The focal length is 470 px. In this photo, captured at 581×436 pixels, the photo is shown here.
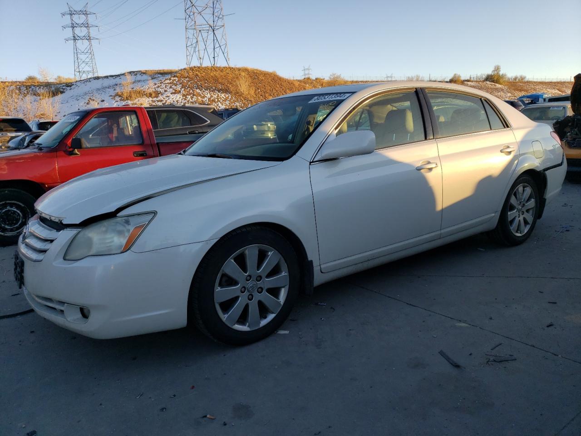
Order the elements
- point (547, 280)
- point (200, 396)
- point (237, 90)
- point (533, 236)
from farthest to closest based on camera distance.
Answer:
point (237, 90) → point (533, 236) → point (547, 280) → point (200, 396)

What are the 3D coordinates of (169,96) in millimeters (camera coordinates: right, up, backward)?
(-10303, 10381, -39719)

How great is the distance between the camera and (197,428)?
2.30m

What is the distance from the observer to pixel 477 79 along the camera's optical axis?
6234 cm

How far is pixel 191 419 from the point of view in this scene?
237cm

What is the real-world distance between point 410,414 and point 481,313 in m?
1.37

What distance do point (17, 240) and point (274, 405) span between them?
504 cm

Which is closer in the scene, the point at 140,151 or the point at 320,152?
the point at 320,152

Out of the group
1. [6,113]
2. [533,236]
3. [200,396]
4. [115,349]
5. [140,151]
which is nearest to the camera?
[200,396]

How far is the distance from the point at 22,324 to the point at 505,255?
14.2ft

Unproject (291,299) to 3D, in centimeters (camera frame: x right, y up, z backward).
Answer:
(1, -55, -319)

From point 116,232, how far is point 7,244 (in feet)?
13.8

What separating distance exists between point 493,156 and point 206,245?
2.94 meters

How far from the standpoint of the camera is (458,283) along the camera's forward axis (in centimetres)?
399

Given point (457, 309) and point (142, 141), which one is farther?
point (142, 141)

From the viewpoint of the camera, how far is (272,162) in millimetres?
3244

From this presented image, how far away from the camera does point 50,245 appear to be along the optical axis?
9.04 feet

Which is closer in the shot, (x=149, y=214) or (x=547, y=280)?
(x=149, y=214)

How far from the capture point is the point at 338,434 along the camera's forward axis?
2199mm

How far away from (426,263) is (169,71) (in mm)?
46105

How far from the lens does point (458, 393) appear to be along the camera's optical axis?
97.2 inches

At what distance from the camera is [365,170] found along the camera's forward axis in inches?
136

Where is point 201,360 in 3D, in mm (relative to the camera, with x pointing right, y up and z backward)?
(-558, -895, -2934)
